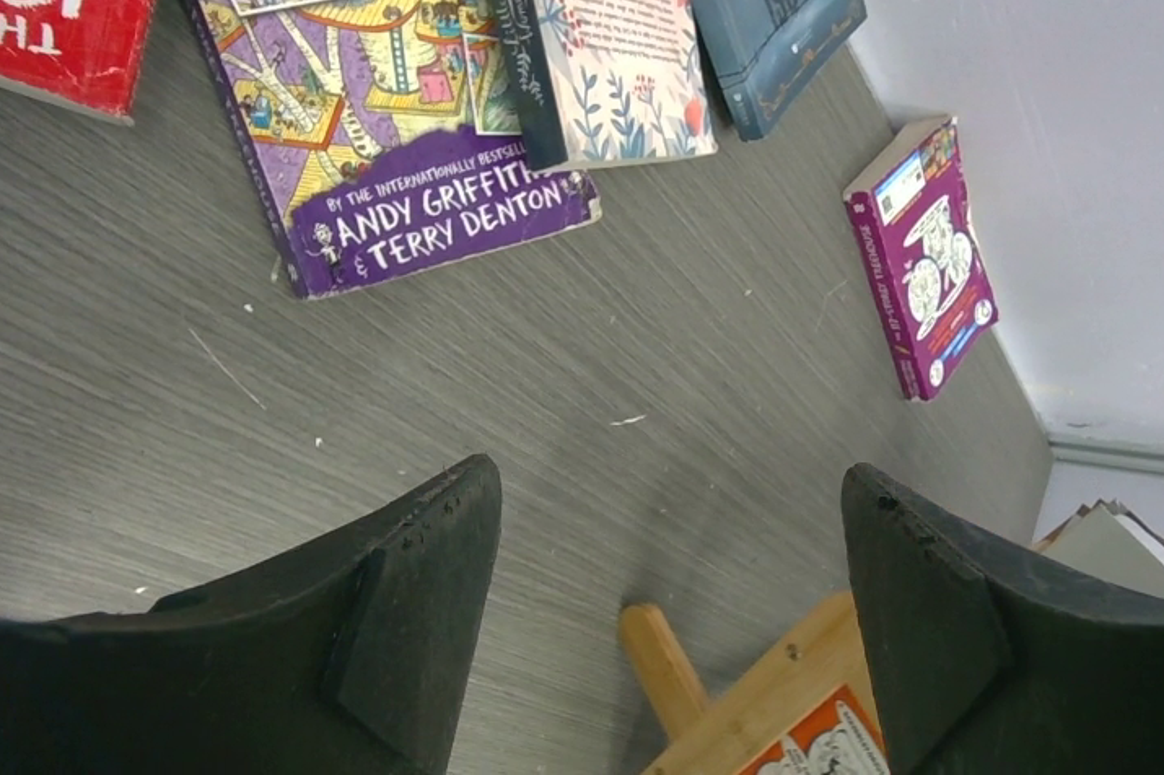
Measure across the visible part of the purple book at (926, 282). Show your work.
True size ~ 20.4 cm
Opposite edges: (895, 141), (947, 377)
Size in the image = sqrt((947 - 895)**2 + (377 - 141)**2) = 242 px
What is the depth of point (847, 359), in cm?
54.1
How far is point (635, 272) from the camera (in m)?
0.382
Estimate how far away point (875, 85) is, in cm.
56.5
